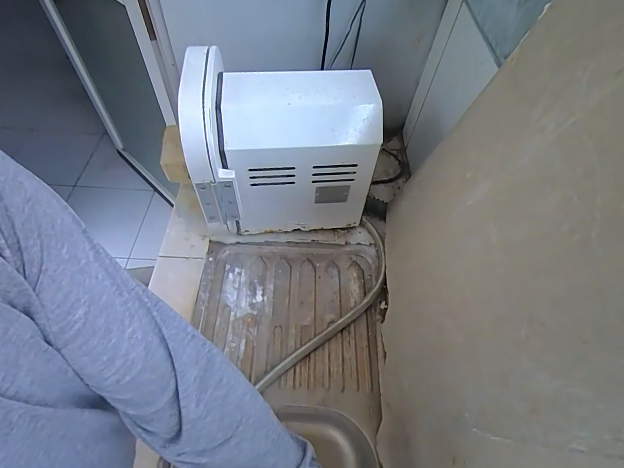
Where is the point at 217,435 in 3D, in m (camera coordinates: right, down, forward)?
(-0.098, 0.208, 0.358)

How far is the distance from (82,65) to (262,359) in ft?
5.014

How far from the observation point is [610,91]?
0.309m

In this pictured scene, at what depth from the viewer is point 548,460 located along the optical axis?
290mm

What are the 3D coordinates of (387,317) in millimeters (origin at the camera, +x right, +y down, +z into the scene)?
(149, 167, 691)

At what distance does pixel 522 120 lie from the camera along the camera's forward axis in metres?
0.423

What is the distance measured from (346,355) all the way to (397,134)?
0.677 metres

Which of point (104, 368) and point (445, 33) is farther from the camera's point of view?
point (445, 33)

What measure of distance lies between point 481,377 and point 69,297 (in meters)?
0.409

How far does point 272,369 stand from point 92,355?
0.401m

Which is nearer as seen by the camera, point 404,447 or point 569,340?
point 569,340

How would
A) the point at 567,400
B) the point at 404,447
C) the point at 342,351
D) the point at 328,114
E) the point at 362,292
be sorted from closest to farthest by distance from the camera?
the point at 567,400, the point at 404,447, the point at 328,114, the point at 342,351, the point at 362,292

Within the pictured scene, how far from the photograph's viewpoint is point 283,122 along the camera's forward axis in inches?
24.38

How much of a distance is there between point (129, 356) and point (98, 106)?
1.781 meters

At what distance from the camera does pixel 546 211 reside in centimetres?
35.2

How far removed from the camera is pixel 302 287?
2.500ft

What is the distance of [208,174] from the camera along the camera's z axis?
0.588 meters

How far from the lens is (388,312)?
694 millimetres

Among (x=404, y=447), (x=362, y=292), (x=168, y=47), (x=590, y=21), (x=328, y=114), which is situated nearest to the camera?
(x=590, y=21)

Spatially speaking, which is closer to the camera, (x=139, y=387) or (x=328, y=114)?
(x=139, y=387)

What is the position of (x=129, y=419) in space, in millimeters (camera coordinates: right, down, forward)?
(-190, 193, 362)

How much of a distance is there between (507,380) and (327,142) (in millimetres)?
442

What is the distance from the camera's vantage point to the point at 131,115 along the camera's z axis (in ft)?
5.161
